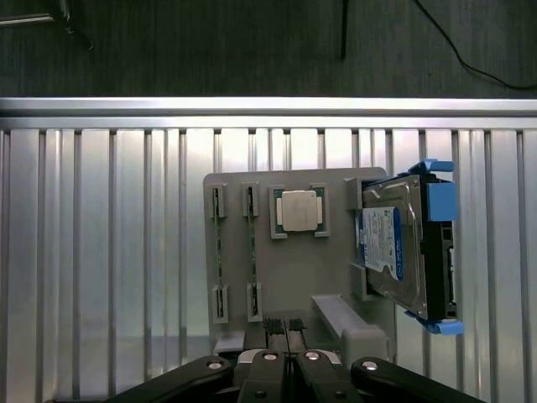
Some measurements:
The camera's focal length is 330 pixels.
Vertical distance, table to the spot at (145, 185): 0 mm
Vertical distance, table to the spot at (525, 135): 0 mm
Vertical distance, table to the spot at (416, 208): 152 mm
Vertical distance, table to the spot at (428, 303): 158 mm
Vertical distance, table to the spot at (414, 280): 145 mm
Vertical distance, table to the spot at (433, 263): 157 mm
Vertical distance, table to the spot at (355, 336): 145 mm
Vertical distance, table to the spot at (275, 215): 19 mm
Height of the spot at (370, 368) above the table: 280 mm
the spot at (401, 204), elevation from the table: 132 mm
